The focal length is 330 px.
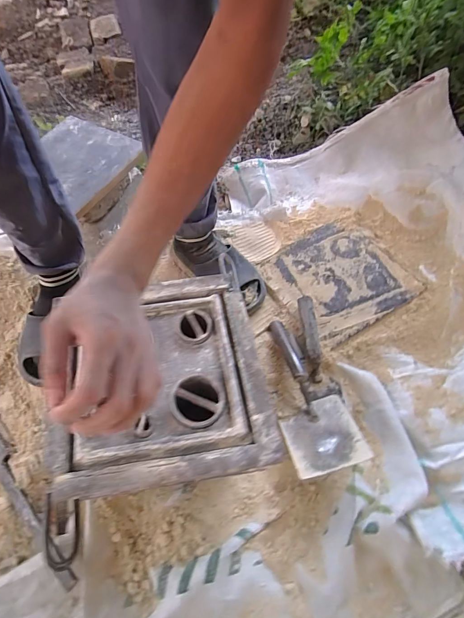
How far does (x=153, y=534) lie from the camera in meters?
0.475

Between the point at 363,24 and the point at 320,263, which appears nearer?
the point at 320,263

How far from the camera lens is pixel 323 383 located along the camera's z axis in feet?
1.963

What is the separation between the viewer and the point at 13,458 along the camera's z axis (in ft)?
1.663

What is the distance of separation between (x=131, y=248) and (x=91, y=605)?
0.496 m

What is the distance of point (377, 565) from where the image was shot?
1.560ft

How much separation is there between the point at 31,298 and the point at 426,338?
771 mm

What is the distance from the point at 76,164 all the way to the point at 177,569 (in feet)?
2.445

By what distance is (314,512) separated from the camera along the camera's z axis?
19.68 inches

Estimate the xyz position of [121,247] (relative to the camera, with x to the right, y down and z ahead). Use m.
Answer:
(-0.097, -0.052, 0.277)

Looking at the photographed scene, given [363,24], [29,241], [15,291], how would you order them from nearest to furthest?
[29,241] → [15,291] → [363,24]

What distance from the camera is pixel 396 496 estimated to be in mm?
496

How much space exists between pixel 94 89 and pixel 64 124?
0.458m

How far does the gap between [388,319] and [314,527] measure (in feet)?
1.236

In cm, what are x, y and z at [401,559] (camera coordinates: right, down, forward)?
(23.3, 35.4, 48.0)

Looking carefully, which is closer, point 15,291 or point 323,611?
point 323,611

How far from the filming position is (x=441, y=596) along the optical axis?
1.523 ft

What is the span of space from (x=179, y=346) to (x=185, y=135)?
0.234 m

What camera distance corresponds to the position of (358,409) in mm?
577

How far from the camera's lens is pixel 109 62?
41.98 inches

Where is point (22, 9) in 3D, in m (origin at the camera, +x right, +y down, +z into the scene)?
(-0.868, -1.227, 1.324)

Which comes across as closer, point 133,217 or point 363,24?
point 133,217

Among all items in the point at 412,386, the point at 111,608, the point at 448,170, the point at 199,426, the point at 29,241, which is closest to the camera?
the point at 199,426
